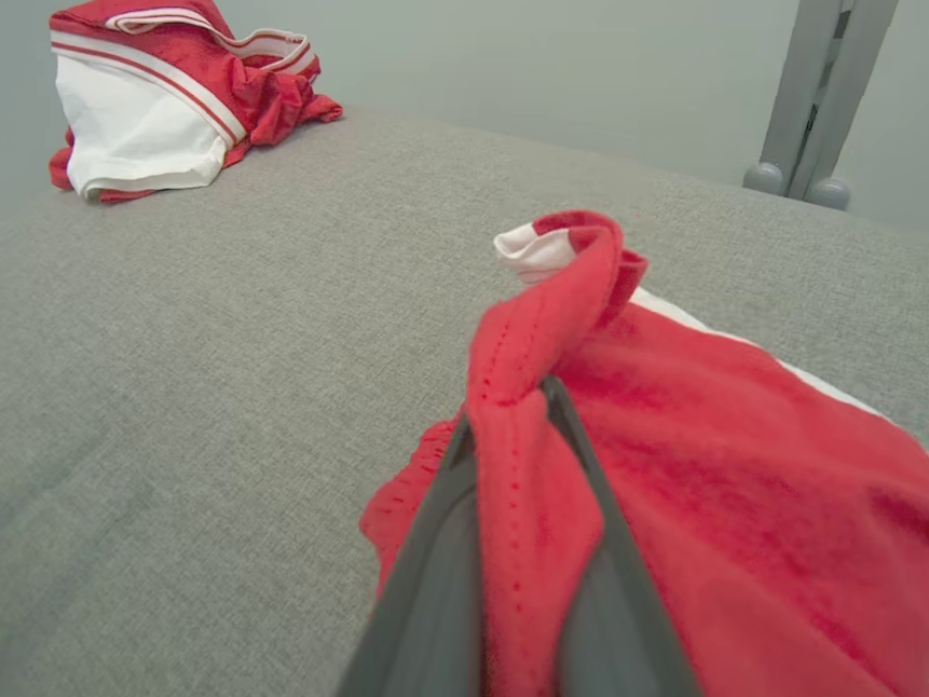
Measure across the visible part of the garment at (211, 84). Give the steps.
Physical size ≈ 19.7 cm
Edges: (62, 103), (319, 71)
Size in the image = √((319 - 62)² + (103 - 71)²) = 259 px
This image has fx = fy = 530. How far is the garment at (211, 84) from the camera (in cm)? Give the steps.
Distance from the camera = focal length × physical size / size in the image = 530 × 19.7 / 259 = 40.3 cm
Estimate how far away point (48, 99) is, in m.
0.78
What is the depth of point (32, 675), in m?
0.18
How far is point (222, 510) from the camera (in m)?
0.21
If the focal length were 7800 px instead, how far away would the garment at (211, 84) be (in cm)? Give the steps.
Distance from the camera = focal length × physical size / size in the image = 7800 × 19.7 / 259 = 593.3 cm
